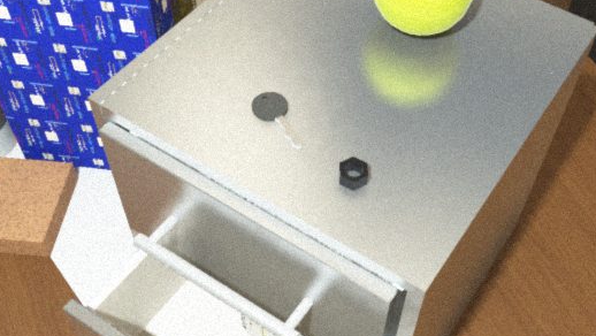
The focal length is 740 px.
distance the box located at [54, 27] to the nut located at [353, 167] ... 36.6 centimeters
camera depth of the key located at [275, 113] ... 54.5 centimeters
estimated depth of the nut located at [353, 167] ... 51.3 centimeters
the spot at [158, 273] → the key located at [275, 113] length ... 25.6 centimeters
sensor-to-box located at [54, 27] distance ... 72.3 centimeters
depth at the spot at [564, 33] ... 60.5 centimeters
